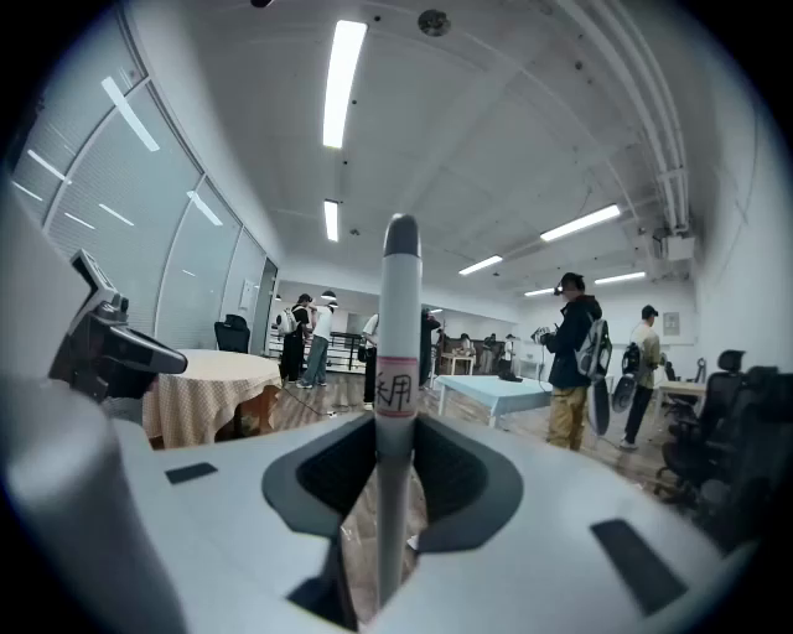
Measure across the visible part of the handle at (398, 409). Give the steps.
True size ≈ 2.1 cm
Edge pixels: (375, 409), (415, 410)
Apparent size = sqrt((415 - 375)^2 + (410 - 409)^2) = 40 px
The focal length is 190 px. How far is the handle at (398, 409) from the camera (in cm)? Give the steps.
Depth = focal length * true size / apparent size = 190 * 2.1 / 40 = 10.0 cm
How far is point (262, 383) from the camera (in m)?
0.997
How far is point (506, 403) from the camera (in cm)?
116.2
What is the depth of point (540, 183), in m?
2.147
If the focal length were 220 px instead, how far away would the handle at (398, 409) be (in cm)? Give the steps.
Depth = focal length * true size / apparent size = 220 * 2.1 / 40 = 11.6 cm
